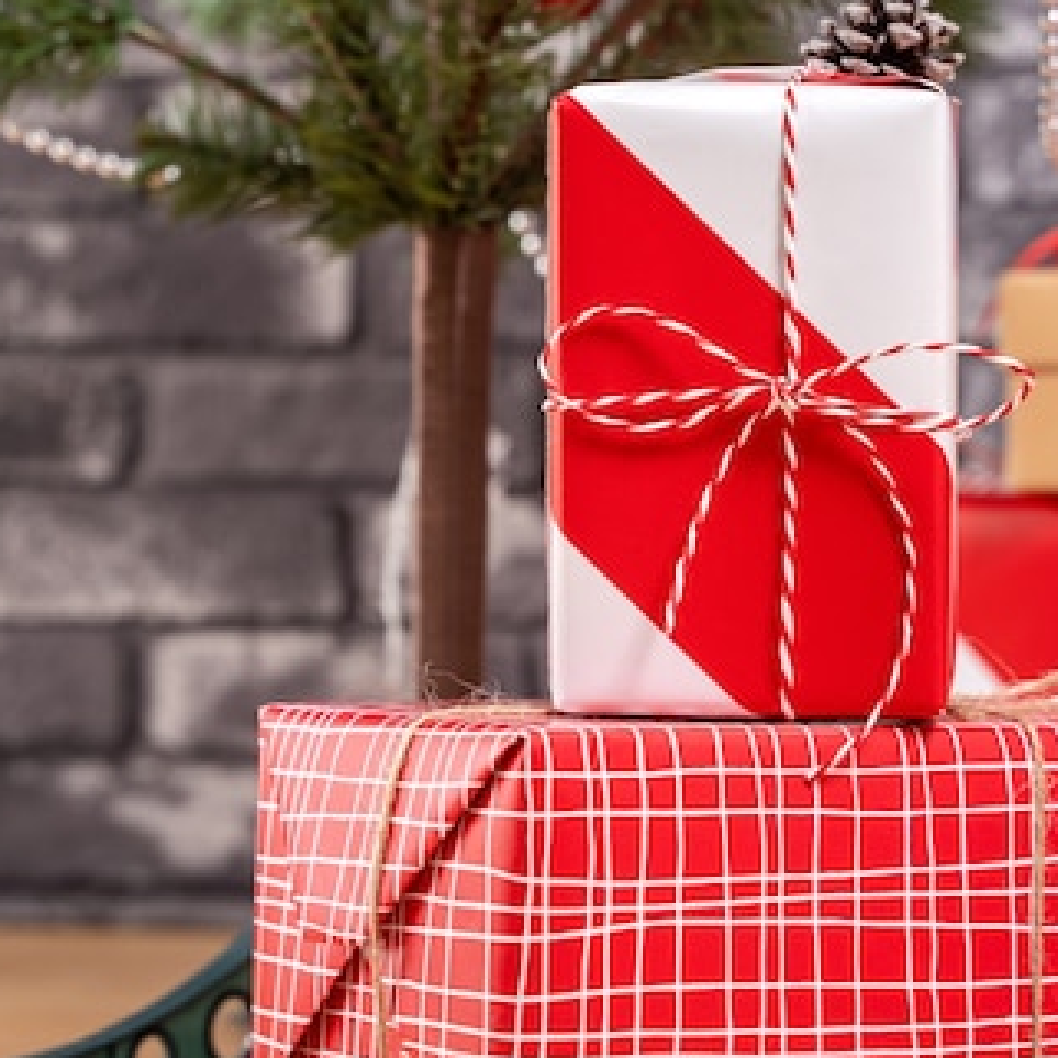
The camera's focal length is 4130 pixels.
viewer distance to the red and white gift box near (716, 387) ... 98.8 cm
spatial distance the red and white gift box near (716, 387) to the spot at (456, 519) ... 26.5 cm
nearer of the spot at (456, 519) and the spot at (710, 706) ... the spot at (710, 706)
